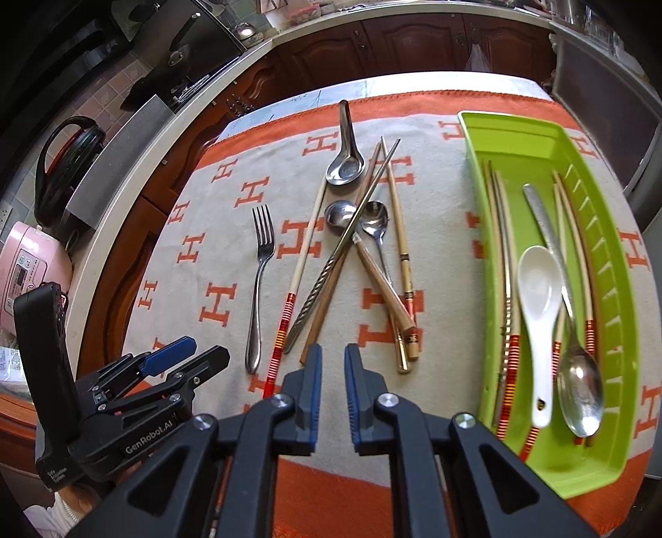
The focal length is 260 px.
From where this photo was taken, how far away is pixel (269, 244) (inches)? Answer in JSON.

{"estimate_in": 9.7}

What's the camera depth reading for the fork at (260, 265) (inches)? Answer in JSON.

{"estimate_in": 9.4}

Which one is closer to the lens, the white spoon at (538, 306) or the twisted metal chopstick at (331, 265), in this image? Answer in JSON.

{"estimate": "white spoon"}

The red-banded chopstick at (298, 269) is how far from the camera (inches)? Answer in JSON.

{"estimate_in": 8.7}

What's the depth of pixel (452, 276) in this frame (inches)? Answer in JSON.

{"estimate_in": 6.8}

